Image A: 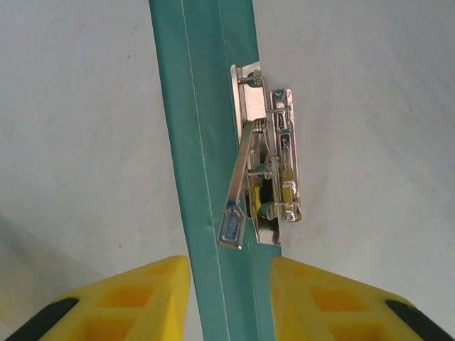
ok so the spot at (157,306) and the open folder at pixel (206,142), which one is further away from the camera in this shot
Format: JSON {"value": "open folder at pixel (206,142)"}
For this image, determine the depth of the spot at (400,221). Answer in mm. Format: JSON {"value_mm": 145}
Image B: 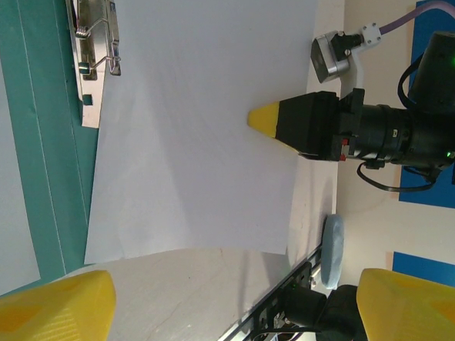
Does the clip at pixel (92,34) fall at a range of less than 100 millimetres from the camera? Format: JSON {"value": false}
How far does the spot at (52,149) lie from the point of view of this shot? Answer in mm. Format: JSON {"value_mm": 205}
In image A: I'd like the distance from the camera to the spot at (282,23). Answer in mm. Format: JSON {"value_mm": 140}
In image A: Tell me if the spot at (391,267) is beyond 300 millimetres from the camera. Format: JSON {"value": false}
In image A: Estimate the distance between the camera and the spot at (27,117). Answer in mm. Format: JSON {"value_mm": 172}
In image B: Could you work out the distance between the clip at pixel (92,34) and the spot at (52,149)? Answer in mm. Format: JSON {"value_mm": 85}
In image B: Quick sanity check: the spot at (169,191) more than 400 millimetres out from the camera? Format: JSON {"value": false}
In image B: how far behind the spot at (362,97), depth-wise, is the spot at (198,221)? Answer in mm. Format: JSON {"value_mm": 61}
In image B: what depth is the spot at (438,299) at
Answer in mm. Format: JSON {"value_mm": 69}
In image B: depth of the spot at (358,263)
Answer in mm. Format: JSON {"value_mm": 764}
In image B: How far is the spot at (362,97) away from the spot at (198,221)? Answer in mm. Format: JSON {"value_mm": 200}
